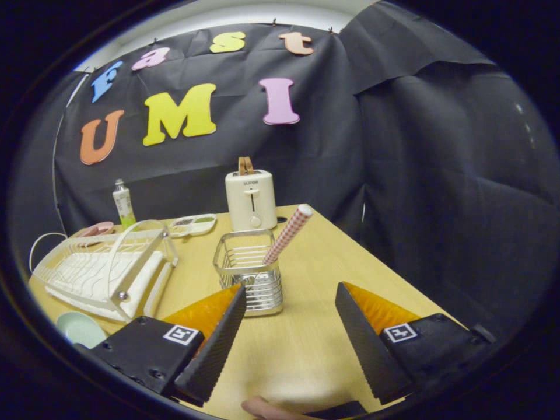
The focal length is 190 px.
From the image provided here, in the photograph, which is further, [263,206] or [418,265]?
[418,265]

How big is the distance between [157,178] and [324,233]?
0.713m

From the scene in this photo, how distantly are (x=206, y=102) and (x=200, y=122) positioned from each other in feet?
0.379

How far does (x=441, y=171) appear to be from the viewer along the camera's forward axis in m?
0.416

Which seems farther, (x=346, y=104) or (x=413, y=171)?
(x=346, y=104)

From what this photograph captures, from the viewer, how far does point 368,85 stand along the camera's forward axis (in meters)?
0.626

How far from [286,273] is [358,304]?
205 millimetres

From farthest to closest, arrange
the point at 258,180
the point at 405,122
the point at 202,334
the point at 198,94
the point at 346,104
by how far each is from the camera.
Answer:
the point at 346,104 > the point at 198,94 > the point at 405,122 > the point at 258,180 > the point at 202,334

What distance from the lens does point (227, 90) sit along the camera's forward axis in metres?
0.658

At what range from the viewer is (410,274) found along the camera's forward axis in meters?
0.586

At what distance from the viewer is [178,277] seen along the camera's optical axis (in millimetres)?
293

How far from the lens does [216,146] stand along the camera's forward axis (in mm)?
709

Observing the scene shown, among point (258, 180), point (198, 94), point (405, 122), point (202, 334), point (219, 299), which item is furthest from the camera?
point (198, 94)

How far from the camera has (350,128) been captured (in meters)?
0.812

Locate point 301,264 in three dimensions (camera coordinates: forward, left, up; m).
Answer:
(0.315, -0.036, -0.109)

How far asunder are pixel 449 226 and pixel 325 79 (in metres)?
0.958

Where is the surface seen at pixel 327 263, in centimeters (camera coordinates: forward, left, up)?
(30.9, -8.2, -10.7)

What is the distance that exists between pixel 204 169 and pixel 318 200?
0.538m

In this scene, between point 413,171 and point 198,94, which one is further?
point 198,94

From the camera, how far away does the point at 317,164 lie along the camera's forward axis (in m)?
0.832

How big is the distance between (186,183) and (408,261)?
98.6 cm

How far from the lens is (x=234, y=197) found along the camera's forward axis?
45.3cm

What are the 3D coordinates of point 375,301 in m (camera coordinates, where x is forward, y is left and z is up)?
(0.098, -0.063, -0.070)
